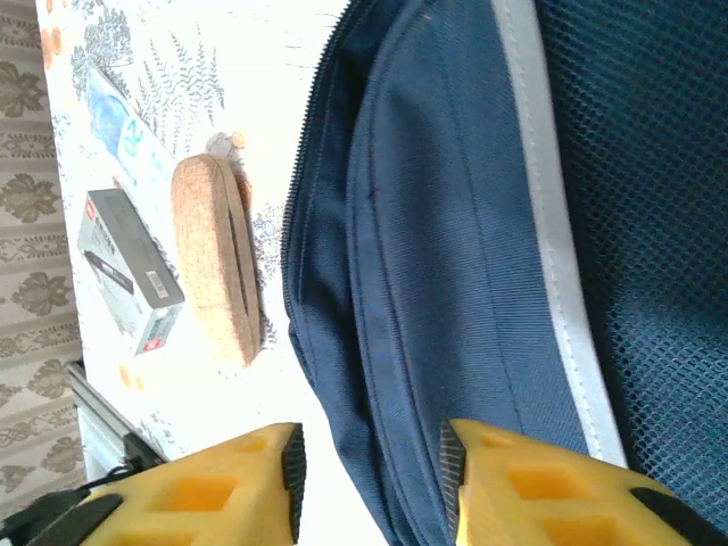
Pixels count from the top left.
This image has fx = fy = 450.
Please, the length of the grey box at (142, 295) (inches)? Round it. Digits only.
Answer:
6
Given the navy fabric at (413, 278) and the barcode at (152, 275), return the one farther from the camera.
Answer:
barcode
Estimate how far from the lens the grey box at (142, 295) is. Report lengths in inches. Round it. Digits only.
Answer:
15
